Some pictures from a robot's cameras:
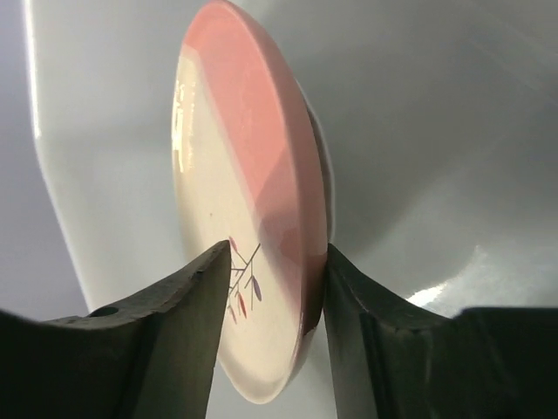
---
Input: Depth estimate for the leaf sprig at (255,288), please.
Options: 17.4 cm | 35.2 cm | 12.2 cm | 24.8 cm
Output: 17.4 cm
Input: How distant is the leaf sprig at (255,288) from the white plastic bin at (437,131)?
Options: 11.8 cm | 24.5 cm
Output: 11.8 cm
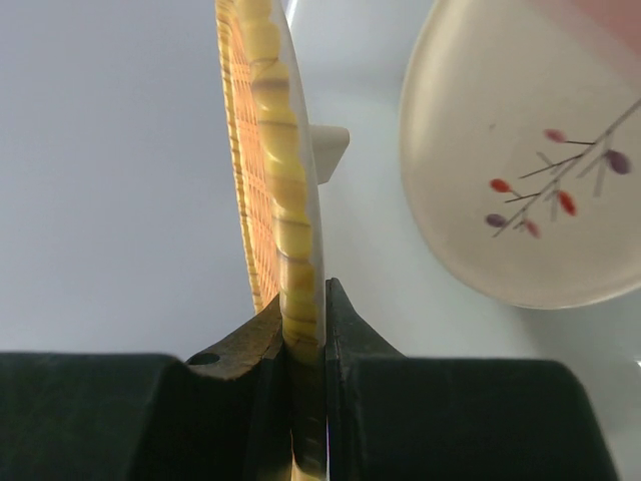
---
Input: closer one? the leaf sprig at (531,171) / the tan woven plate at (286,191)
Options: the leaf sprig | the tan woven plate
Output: the tan woven plate
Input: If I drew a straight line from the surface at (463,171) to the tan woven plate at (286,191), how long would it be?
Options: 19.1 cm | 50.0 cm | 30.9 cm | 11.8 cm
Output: 19.1 cm
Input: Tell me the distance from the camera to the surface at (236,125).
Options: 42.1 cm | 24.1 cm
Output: 24.1 cm
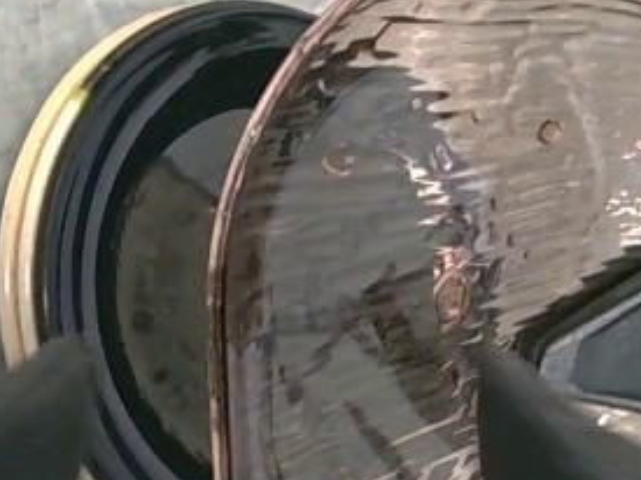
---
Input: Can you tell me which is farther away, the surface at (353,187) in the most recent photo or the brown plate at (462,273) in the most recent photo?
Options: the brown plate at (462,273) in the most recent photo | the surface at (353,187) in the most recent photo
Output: the brown plate at (462,273) in the most recent photo
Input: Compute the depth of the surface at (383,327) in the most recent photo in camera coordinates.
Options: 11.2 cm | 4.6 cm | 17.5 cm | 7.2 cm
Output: 17.5 cm
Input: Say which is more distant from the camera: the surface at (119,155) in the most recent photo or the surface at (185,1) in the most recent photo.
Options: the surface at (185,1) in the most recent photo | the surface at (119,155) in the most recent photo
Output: the surface at (185,1) in the most recent photo
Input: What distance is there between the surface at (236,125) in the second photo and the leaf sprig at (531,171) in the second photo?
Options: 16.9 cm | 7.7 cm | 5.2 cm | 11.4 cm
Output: 16.9 cm
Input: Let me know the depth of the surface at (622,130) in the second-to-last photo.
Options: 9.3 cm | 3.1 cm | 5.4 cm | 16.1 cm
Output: 16.1 cm
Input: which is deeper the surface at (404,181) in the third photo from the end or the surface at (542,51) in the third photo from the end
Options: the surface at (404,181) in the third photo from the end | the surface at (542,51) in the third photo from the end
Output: the surface at (404,181) in the third photo from the end
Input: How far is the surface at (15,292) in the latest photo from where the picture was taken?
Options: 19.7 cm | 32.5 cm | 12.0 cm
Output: 19.7 cm
